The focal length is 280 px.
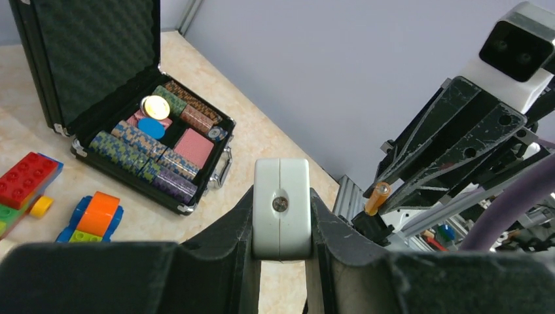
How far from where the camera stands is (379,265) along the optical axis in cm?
4.0

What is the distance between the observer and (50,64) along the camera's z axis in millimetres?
346

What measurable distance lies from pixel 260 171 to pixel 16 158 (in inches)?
18.02

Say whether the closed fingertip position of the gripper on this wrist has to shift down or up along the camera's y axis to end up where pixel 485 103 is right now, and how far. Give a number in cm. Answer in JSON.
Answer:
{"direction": "up", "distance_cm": 6.2}

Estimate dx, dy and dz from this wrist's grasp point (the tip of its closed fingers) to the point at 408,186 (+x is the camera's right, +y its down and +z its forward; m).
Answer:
(0.093, 0.003, 0.058)

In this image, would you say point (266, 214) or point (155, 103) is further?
point (155, 103)

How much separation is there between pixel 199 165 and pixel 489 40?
1.593 feet

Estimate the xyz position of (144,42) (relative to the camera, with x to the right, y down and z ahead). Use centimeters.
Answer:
(-27.6, -23.0, 56.4)

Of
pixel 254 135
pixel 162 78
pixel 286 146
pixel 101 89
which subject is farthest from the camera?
pixel 286 146

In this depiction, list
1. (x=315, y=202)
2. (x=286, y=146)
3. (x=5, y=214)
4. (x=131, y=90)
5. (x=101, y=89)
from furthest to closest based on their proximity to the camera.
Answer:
1. (x=286, y=146)
2. (x=131, y=90)
3. (x=101, y=89)
4. (x=5, y=214)
5. (x=315, y=202)

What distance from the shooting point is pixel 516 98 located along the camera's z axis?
21.7cm

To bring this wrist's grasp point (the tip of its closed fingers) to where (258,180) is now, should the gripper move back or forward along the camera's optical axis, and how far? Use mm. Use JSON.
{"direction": "back", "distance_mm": 49}

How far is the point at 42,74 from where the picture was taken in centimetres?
34.7

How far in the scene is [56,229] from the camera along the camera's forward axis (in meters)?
0.365

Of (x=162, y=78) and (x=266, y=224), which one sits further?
(x=162, y=78)

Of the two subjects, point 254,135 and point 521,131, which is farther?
point 254,135

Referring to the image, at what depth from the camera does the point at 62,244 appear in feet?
0.113

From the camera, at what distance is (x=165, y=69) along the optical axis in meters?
0.711

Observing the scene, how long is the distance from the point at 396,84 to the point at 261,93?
1.374 ft

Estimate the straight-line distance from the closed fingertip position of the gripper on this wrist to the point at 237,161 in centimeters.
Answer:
53.5

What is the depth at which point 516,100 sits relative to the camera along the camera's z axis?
0.713 feet

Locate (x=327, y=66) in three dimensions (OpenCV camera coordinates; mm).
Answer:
(134, -268, 835)

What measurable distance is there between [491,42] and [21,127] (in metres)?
0.584

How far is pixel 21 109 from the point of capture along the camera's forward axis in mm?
431

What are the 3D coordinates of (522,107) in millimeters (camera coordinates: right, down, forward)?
(187, -38, 217)

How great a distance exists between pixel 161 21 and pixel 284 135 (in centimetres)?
48.7

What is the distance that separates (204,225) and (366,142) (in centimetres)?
58.3
